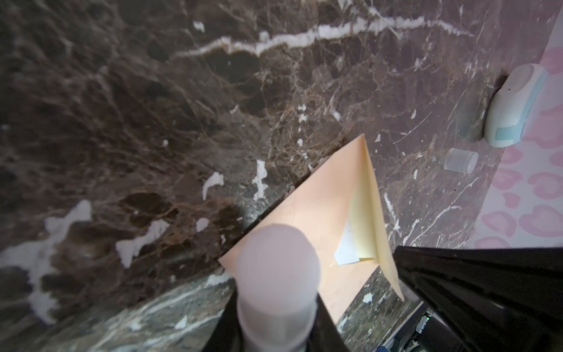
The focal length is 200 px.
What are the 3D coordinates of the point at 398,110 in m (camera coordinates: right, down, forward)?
(0.099, -0.049, 0.156)

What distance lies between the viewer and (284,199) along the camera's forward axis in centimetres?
11.2

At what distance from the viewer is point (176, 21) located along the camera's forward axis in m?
0.065

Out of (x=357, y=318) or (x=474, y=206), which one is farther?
(x=474, y=206)

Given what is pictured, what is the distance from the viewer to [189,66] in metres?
0.071

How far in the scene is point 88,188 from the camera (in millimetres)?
65

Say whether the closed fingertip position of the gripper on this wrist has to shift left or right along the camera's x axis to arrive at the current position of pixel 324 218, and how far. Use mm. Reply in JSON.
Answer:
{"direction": "right", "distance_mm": 36}

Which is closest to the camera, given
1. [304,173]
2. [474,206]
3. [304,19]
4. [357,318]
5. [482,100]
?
[304,19]

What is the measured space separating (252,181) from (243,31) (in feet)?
0.196

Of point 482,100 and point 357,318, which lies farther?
point 482,100

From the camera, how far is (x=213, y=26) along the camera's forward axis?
0.235 feet

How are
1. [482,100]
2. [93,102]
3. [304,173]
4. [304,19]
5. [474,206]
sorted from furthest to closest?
[474,206]
[482,100]
[304,173]
[304,19]
[93,102]

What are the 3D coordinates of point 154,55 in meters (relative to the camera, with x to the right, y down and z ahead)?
(-0.039, -0.037, 0.065)

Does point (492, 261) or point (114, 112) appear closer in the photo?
point (114, 112)

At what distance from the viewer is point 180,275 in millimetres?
92

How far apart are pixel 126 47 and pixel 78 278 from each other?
0.249 feet

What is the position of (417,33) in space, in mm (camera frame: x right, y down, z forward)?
(103, -96, 142)

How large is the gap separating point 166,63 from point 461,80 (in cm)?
27.9

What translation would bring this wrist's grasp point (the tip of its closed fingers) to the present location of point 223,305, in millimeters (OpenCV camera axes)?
(-28, 17, 17)

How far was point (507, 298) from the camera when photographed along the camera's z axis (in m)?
0.095

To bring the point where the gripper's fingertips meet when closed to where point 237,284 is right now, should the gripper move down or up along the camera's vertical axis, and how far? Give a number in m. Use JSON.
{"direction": "up", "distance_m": 0.022}

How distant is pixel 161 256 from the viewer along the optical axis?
8.4 centimetres

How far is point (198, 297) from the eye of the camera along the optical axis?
0.329 feet

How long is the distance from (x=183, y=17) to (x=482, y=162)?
517 millimetres

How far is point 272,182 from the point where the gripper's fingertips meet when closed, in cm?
4.9

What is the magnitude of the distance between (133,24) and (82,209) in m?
0.058

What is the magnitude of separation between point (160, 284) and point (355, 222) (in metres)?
0.137
